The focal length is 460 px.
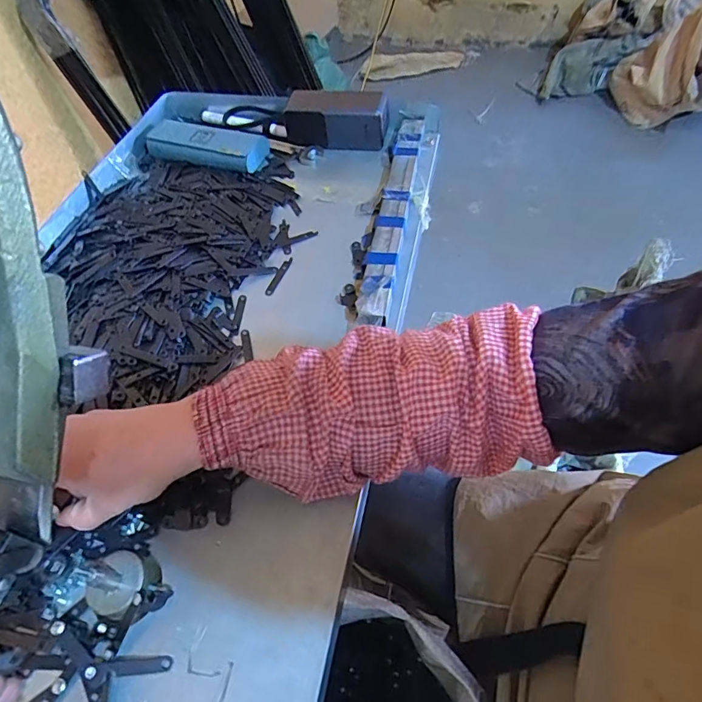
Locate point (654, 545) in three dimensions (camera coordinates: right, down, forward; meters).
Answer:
(0.154, 0.099, 0.236)

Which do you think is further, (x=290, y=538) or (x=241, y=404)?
(x=290, y=538)

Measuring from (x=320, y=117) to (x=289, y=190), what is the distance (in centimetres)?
10.0

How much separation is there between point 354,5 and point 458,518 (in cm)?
255.7

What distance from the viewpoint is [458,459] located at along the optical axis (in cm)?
33.9

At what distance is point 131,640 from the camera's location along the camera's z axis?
313 millimetres

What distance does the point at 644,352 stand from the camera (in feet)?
0.86

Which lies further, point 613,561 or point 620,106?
point 620,106

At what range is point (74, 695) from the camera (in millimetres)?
298

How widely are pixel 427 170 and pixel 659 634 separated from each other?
51.4 cm

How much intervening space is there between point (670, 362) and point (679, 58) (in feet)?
7.68

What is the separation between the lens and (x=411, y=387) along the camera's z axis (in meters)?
0.32

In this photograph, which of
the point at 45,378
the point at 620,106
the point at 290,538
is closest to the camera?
the point at 45,378

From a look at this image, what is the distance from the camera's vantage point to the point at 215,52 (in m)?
1.36

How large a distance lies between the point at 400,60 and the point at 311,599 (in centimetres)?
238.8

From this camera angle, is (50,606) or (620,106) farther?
(620,106)

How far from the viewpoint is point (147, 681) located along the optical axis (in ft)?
0.98

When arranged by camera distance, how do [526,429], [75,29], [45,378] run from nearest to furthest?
[45,378]
[526,429]
[75,29]

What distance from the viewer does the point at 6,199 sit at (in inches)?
6.45

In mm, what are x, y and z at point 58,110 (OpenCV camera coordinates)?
(-823, -678, 1308)

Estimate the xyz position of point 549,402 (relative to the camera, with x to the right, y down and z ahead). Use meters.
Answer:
(0.130, 0.034, 0.304)

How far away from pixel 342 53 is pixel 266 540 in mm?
2320

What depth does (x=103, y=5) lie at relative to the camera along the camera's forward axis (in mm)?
1293
